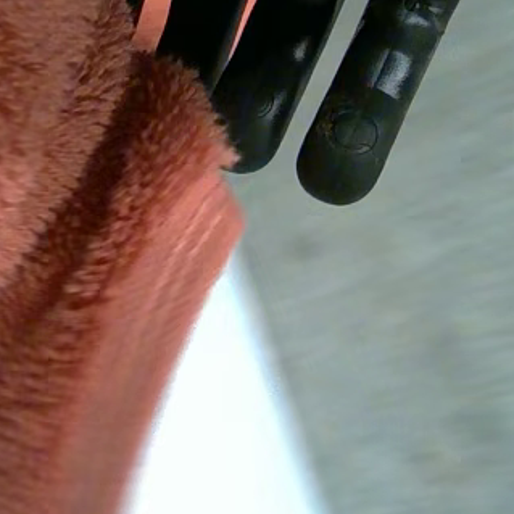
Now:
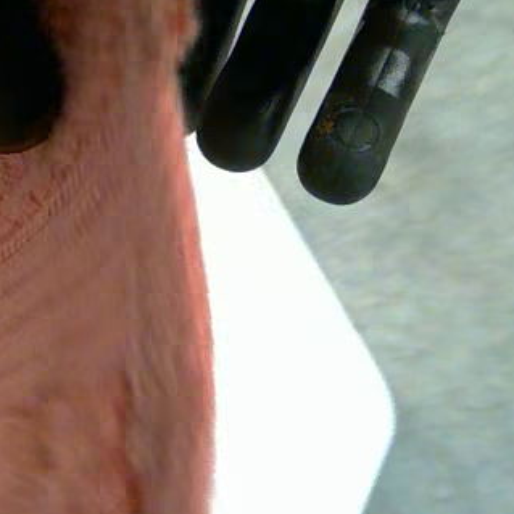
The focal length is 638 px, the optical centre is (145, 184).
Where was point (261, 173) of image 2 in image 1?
[281, 404]
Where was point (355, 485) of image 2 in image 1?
out of view
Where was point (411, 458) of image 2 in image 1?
out of view
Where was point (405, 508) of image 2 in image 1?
out of view
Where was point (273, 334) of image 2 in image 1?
out of view
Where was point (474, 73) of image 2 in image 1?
out of view
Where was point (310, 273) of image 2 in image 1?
out of view
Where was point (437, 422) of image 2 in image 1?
out of view
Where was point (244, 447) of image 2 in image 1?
out of view
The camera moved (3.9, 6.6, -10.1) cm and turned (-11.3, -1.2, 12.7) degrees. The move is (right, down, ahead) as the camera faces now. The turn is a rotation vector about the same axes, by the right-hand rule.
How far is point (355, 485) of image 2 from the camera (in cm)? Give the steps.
Match in image 1: out of view, so can't triangulate
Depth ≈ 58.1 cm
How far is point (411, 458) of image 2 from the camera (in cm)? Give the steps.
Match in image 1: out of view, so can't triangulate
Depth ≈ 71.9 cm
